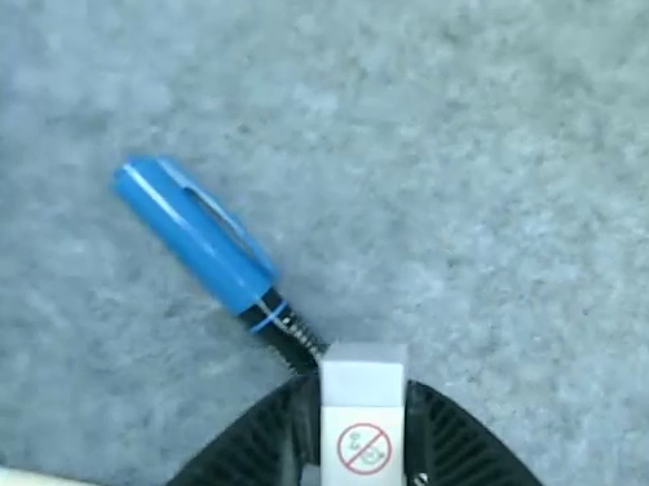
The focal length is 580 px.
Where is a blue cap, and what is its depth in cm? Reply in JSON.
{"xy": [208, 239], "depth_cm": 13.0}
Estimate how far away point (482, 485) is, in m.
0.10
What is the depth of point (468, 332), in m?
0.15
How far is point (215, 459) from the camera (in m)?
0.10
